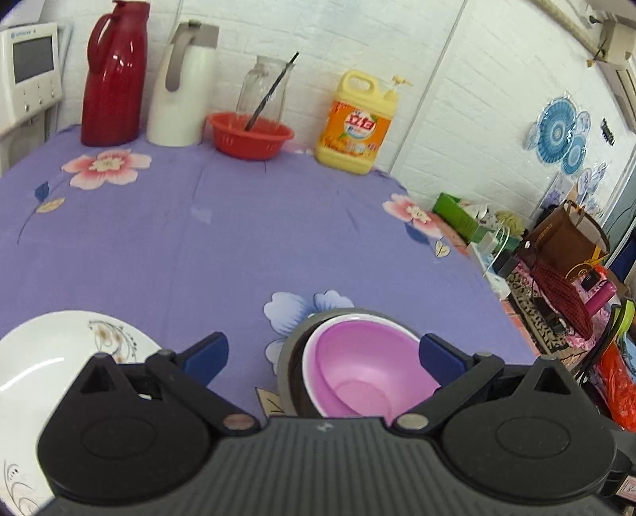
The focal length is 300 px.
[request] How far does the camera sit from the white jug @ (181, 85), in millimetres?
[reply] 409 mm
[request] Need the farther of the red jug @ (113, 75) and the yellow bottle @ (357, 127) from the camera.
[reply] The yellow bottle
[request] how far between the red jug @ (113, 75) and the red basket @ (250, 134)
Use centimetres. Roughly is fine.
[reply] 31 cm
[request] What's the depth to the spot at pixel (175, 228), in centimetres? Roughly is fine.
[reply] 31 cm
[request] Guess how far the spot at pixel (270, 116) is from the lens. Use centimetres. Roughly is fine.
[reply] 53 cm
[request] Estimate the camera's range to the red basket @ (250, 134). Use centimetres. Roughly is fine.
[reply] 48 cm
